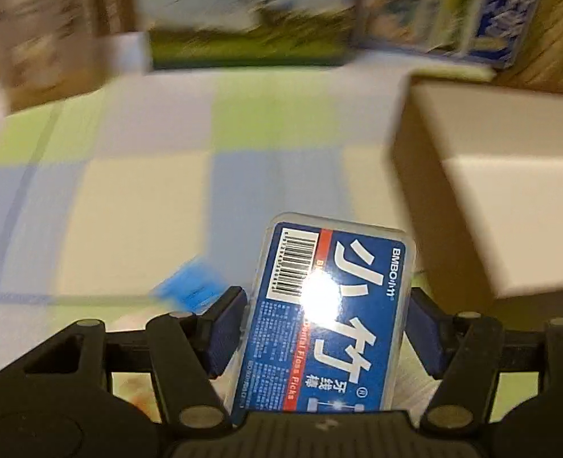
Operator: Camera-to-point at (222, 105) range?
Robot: Roughly 0.510 meters.
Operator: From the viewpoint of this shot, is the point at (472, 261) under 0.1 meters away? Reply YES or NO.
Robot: NO
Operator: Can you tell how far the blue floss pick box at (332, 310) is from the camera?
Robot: Close to 0.137 meters.
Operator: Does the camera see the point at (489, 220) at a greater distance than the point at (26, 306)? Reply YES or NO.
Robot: YES
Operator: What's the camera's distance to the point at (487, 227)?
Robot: Roughly 0.415 meters from the viewpoint.
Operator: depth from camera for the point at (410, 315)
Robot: 0.133 meters or so.
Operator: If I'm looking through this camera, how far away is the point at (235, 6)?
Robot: The point at (235, 6) sits about 0.478 meters away.
